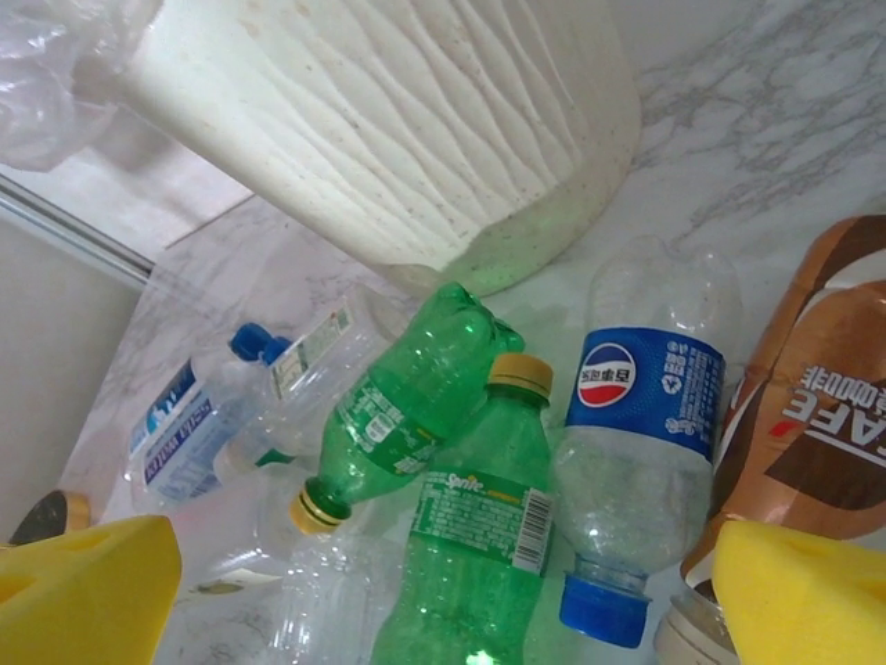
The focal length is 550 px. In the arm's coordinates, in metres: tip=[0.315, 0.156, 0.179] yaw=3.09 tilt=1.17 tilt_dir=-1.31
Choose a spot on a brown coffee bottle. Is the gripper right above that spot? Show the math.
Brown coffee bottle: at (817, 387)
Spot straight below the gripper: (682, 638)
Offset right in the picture ~ 0.063 m
Offset up in the picture ~ 0.059 m
Picture right, in the arm's axes = (cos(yaw), sin(yaw)) = (cos(3.09), sin(3.09)) = (-0.999, 0.052)
Picture up, in the arm's axes = (-sin(yaw), cos(yaw)) = (-0.052, -0.999)
Move = offset right * picture right + offset up * picture up = 0.063 * (-0.999, 0.052) + 0.059 * (-0.052, -0.999) = (-0.066, -0.056) m
Goal = tip + move = (0.315, 0.156) + (-0.066, -0.056) = (0.249, 0.100) m
Length of the move = sqrt((-0.066)**2 + (-0.056)**2) = 0.087 m
Lined up (within 0.02 m)? 0.087 >= 0.02, so no
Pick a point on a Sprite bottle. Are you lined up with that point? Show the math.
Sprite bottle: at (472, 535)
Spot straight below the gripper: (682, 638)
Offset right in the picture ~ -0.064 m
Offset up in the picture ~ 0.038 m
Picture right, in the arm's axes = (cos(yaw), sin(yaw)) = (cos(3.09), sin(3.09)) = (-0.999, 0.052)
Picture up, in the arm's axes = (-sin(yaw), cos(yaw)) = (-0.052, -0.999)
Move = offset right * picture right + offset up * picture up = -0.064 * (-0.999, 0.052) + 0.038 * (-0.052, -0.999) = (0.062, -0.041) m
Goal = tip + move = (0.315, 0.156) + (0.062, -0.041) = (0.377, 0.115) m
Length of the move = sqrt(0.062**2 + (-0.041)**2) = 0.074 m
Lined up (within 0.02 m)? 0.074 >= 0.02, so no
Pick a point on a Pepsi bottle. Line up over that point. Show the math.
Pepsi bottle: at (648, 417)
Spot straight below the gripper: (682, 638)
Offset right in the picture ~ 0.012 m (measured in the arm's xy plane; from this camera angle, the point appears left of the landing spot)
Offset up in the picture ~ 0.067 m
Picture right, in the arm's axes = (cos(yaw), sin(yaw)) = (cos(3.09), sin(3.09)) = (-0.999, 0.052)
Picture up, in the arm's axes = (-sin(yaw), cos(yaw)) = (-0.052, -0.999)
Move = offset right * picture right + offset up * picture up = 0.012 * (-0.999, 0.052) + 0.067 * (-0.052, -0.999) = (-0.015, -0.066) m
Goal = tip + move = (0.315, 0.156) + (-0.015, -0.066) = (0.300, 0.090) m
Length of the move = sqrt((-0.015)**2 + (-0.066)**2) = 0.068 m
Already lined up (within 0.02 m)? 0.068 >= 0.02, so no
